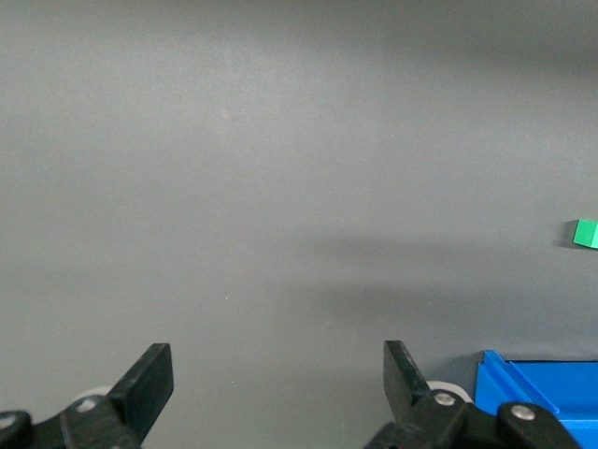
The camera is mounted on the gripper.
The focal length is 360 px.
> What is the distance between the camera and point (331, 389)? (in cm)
57.8 centimeters
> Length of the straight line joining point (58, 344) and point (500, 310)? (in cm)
69.2 centimeters
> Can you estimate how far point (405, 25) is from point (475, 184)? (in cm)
23.4 centimeters
